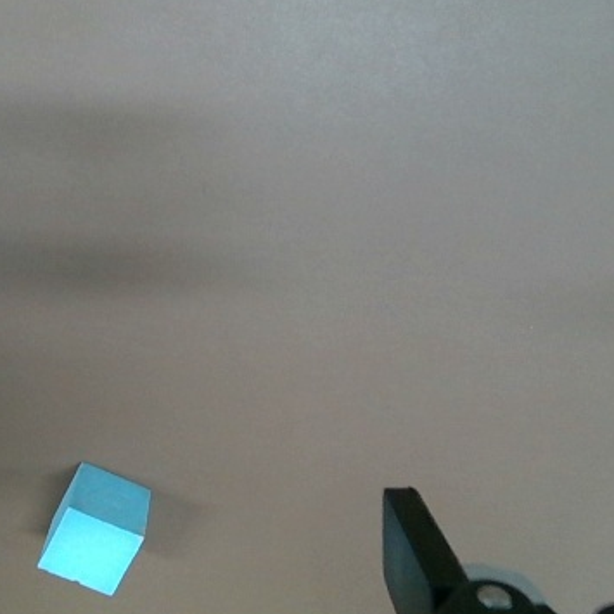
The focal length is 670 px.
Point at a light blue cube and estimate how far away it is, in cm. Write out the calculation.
Location: (99, 524)
Edges: (58, 512), (137, 547)
Apparent size = √((137 − 58)² + (547 − 512)²) = 86 px
True size ≈ 6.3 cm
Depth = focal length × true size ÷ apparent size = 670 × 6.3 ÷ 86 = 49.1 cm
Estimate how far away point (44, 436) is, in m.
0.525
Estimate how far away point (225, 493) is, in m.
0.543
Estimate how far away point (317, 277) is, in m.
0.493
